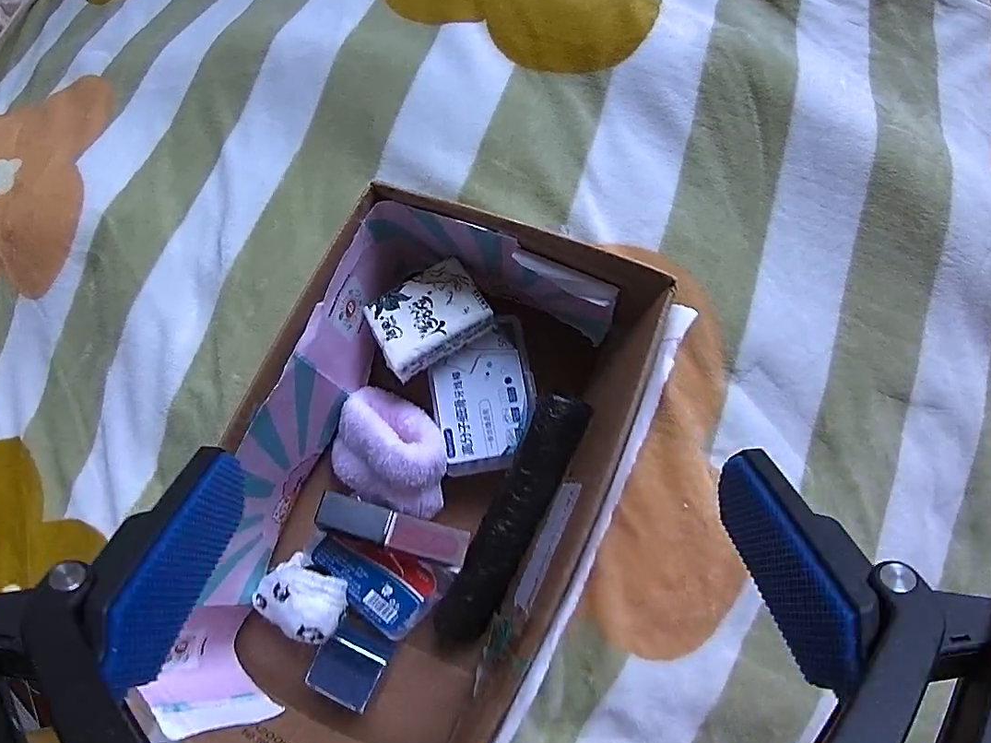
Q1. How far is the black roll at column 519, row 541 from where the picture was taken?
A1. ~0.258 m

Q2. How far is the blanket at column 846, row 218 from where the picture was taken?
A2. ~0.320 m

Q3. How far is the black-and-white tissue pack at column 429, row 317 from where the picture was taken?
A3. ~0.298 m

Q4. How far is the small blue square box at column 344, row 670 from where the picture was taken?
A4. ~0.243 m

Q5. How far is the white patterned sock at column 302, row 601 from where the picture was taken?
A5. ~0.242 m

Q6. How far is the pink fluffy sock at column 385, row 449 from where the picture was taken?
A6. ~0.279 m

